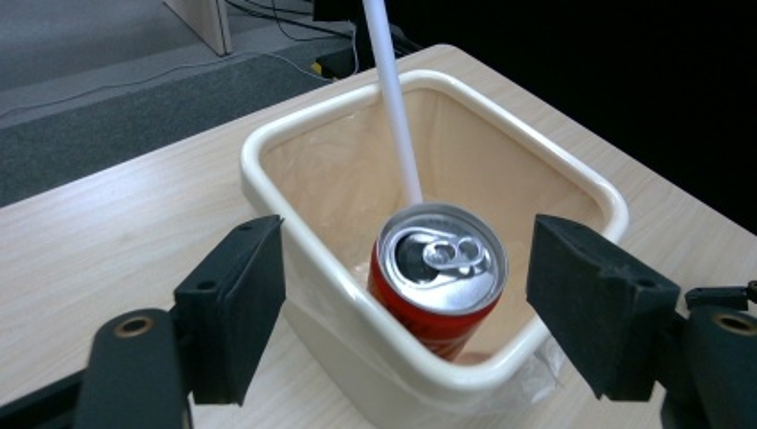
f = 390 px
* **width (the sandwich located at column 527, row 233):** no sandwich in this image
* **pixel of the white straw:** column 393, row 99
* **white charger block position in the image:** not in the image
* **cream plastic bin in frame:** true
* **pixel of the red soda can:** column 438, row 276
